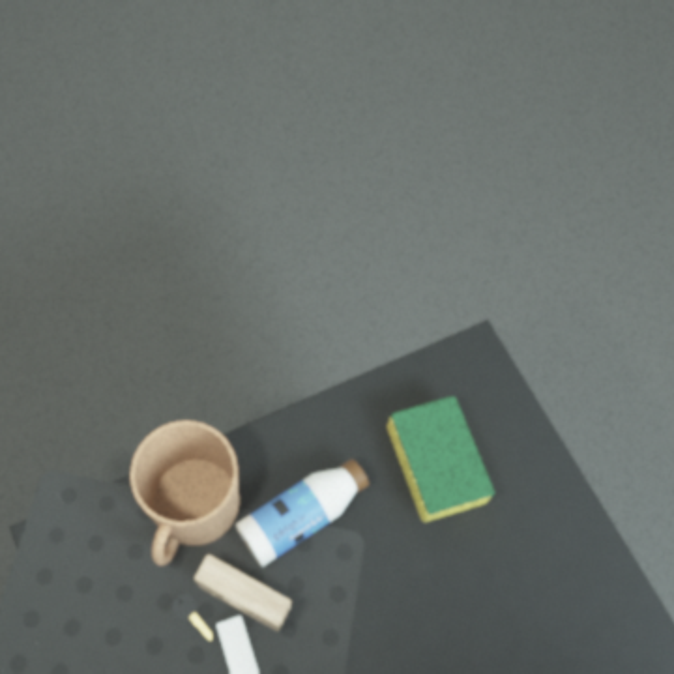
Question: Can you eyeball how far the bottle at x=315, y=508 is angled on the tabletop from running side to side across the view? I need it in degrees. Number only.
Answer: 35

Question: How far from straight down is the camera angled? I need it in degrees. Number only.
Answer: 24

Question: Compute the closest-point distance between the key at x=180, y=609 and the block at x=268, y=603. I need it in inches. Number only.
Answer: 0.5

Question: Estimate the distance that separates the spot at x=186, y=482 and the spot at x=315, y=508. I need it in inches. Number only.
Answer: 5.4

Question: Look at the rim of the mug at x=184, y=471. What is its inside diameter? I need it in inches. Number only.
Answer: 3.4

